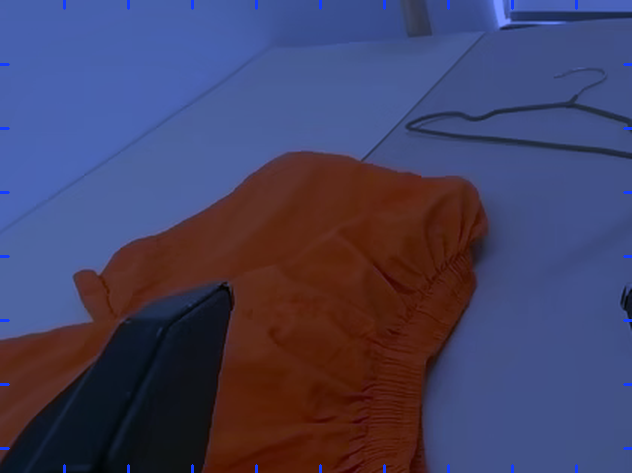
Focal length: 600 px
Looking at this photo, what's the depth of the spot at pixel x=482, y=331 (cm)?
33.7 centimetres
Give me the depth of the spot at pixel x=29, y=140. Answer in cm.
71.4 centimetres
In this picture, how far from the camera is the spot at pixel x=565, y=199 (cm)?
42.9 centimetres
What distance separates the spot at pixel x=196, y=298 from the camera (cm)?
9.3 centimetres
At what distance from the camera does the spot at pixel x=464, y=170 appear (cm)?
51.0 centimetres
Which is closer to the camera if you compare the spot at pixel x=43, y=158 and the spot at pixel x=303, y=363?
The spot at pixel x=303, y=363
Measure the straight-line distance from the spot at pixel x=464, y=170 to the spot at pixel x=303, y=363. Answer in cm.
26.7 centimetres
